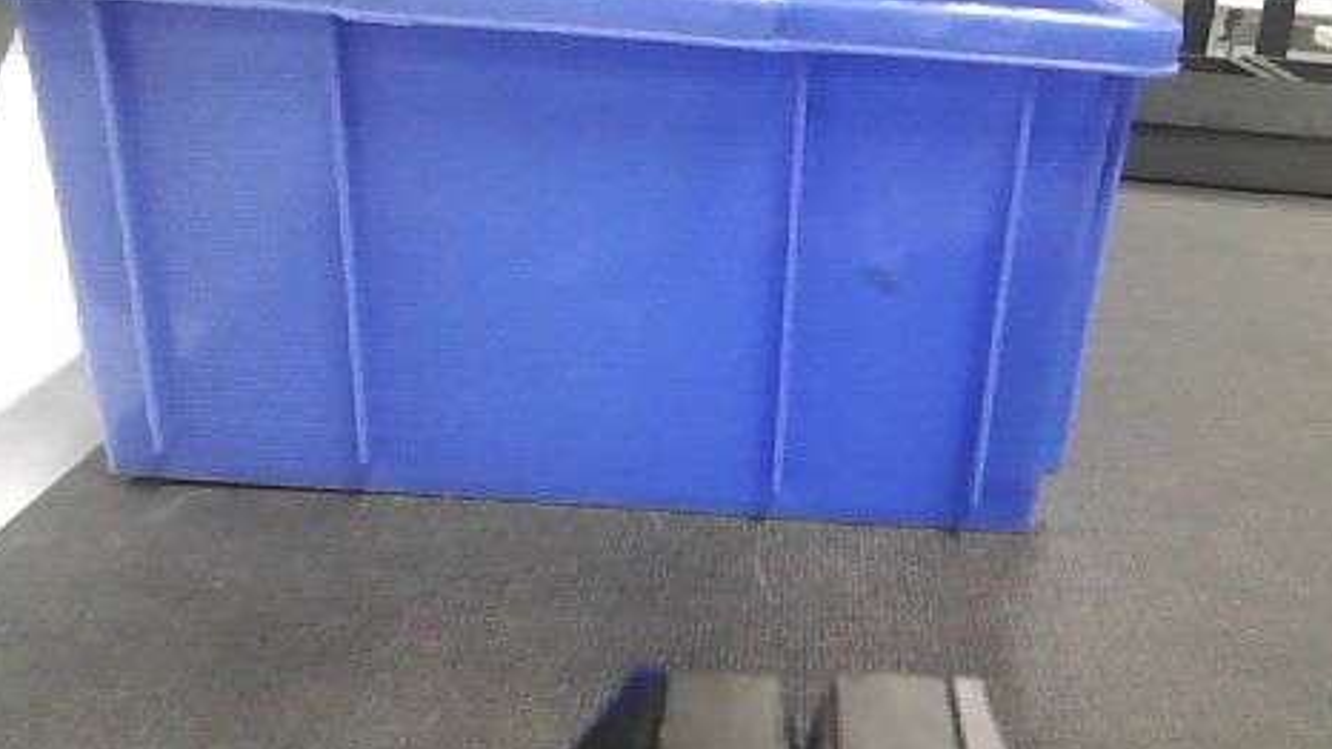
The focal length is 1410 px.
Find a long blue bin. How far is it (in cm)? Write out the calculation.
Position in the image: (467, 187)
Edge pixels: (53, 165), (1106, 230)
Size in the image = √((1106 − 53)² + (230 − 165)²) = 1055 px
Real size ≈ 32.2 cm
Distance from the camera = focal length × real size / size in the image = 1410 × 32.2 / 1055 = 43.0 cm
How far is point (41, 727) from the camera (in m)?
0.351
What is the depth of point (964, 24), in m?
0.404
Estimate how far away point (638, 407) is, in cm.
46.2
